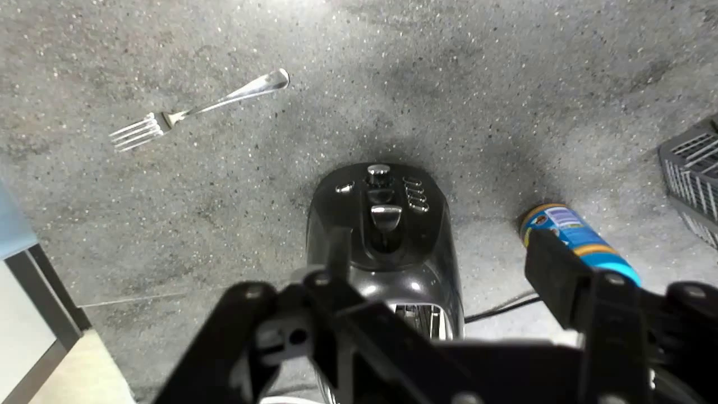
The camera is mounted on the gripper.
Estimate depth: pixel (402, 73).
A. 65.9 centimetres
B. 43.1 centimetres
B
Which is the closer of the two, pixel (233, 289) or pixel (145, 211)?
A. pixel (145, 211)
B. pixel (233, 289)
B
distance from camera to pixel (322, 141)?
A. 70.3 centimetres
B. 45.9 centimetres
B
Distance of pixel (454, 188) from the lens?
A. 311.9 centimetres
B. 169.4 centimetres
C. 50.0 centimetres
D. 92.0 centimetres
C
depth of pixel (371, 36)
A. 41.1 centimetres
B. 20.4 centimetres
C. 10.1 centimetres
A
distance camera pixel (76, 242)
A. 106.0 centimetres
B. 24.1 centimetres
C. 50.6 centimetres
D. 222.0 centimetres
C
